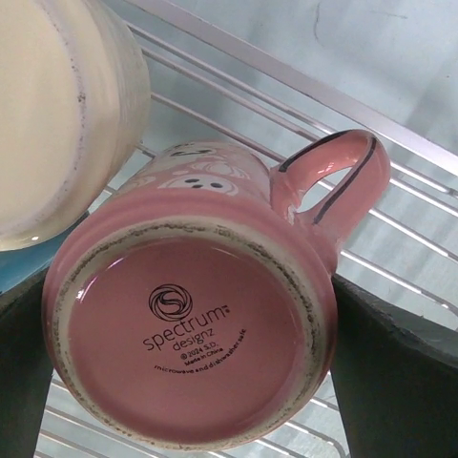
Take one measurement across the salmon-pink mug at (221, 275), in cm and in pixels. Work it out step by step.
Real size ~ 7.2 cm
Edge pixels: (76, 229), (336, 312)
Size in the image = sqrt((336 - 76)**2 + (312 - 229)**2) = 273 px
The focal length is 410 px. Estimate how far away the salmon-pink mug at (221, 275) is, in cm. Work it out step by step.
Distance = focal length * real size / size in the image = 410 * 7.2 / 273 = 10.8 cm
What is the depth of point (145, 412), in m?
0.119
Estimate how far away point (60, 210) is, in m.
0.134
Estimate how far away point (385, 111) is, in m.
0.240
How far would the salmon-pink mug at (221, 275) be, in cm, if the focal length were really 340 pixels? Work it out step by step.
Distance = focal length * real size / size in the image = 340 * 7.2 / 273 = 9.0 cm
